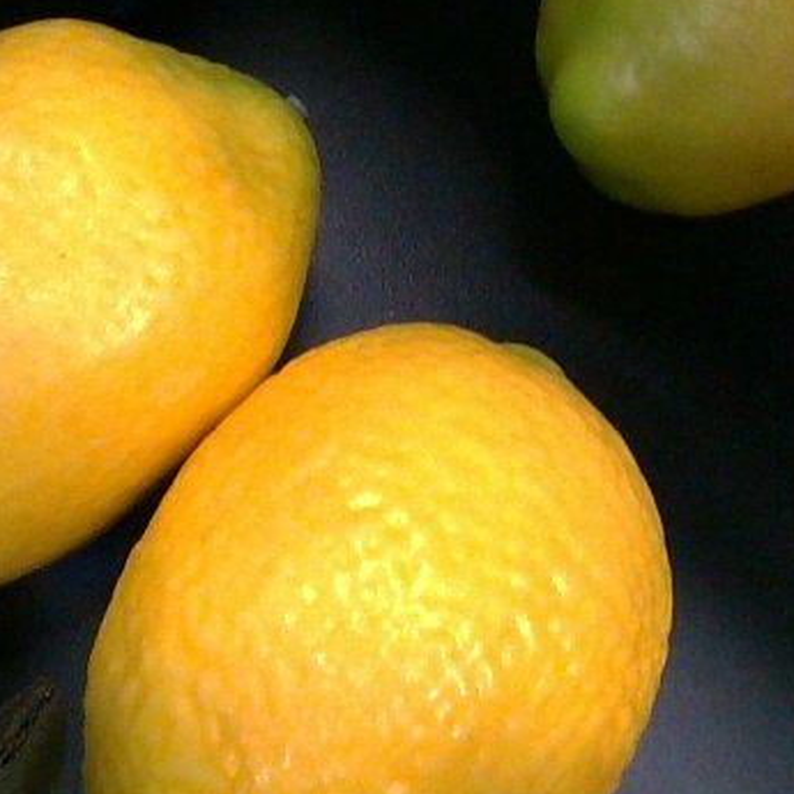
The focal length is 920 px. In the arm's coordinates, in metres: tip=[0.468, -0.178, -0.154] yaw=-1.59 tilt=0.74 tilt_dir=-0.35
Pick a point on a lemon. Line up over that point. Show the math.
Lemon: at (378, 691)
Spot straight below the gripper: (436, 720)
Offset right in the picture ≈ -0.011 m
Offset up in the picture ≈ 0.003 m
Picture right, in the arm's axes = (cos(yaw), sin(yaw)) = (cos(-1.59), sin(-1.59)) = (-0.019, -1.000)
Picture up, in the arm's axes = (-sin(yaw), cos(yaw)) = (1.000, -0.019)
Move = offset right × picture right + offset up × picture up = -0.011 × (-0.019, -1.000) + 0.003 × (1.000, -0.019) = (0.003, 0.011) m
New position = tip + move = (0.468, -0.178) + (0.003, 0.011) = (0.471, -0.167) m
Distance to move = √(0.003² + 0.011²) = 0.011 m
Already lined up (within 0.02 m)? 0.011 < 0.02, so yes
